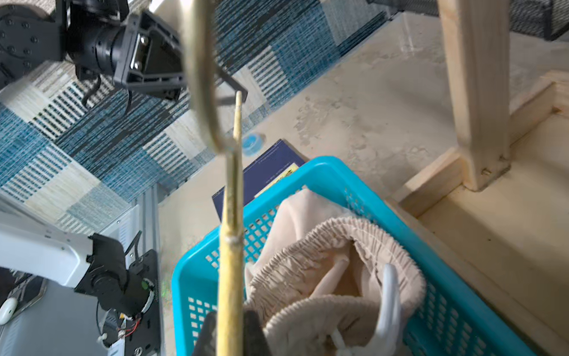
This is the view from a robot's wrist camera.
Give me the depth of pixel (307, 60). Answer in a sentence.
It's roughly 743 millimeters from the lens.

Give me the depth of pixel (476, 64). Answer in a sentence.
It's roughly 278 millimeters from the lens.

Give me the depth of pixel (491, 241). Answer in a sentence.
It's roughly 352 millimeters from the lens.

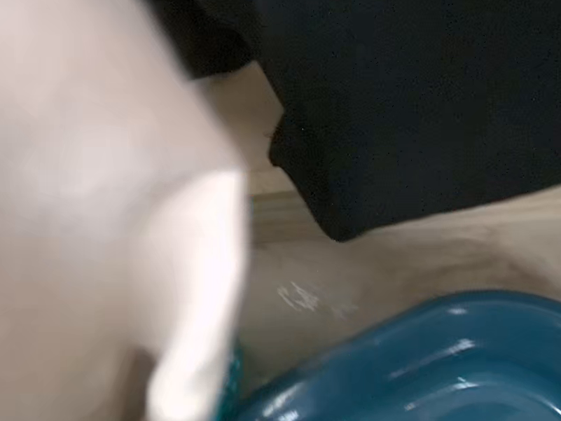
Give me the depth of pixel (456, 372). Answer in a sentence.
It's roughly 227 millimeters from the lens.

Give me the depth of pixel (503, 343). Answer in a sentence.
It's roughly 204 millimeters from the lens.

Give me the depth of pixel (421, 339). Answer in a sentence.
It's roughly 197 millimeters from the lens.

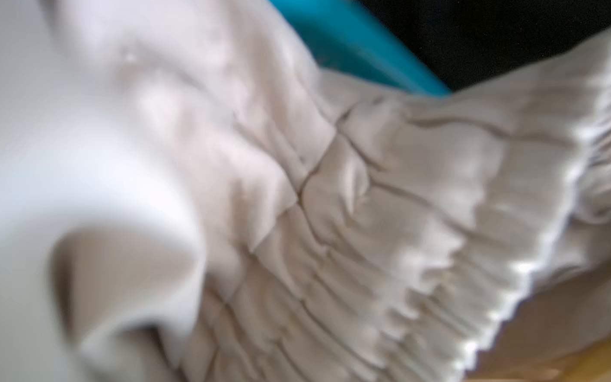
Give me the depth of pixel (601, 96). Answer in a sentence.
It's roughly 64 millimeters from the lens.

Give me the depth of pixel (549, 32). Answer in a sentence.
It's roughly 216 millimeters from the lens.

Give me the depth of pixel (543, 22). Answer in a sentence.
It's roughly 214 millimeters from the lens.

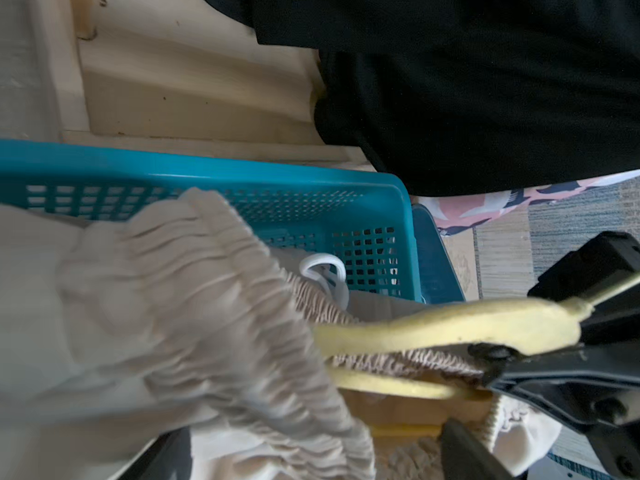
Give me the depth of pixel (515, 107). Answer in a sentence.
It's roughly 241 millimeters from the lens.

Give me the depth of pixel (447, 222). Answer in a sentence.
It's roughly 413 millimeters from the lens.

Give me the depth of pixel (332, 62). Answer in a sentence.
It's roughly 311 millimeters from the lens.

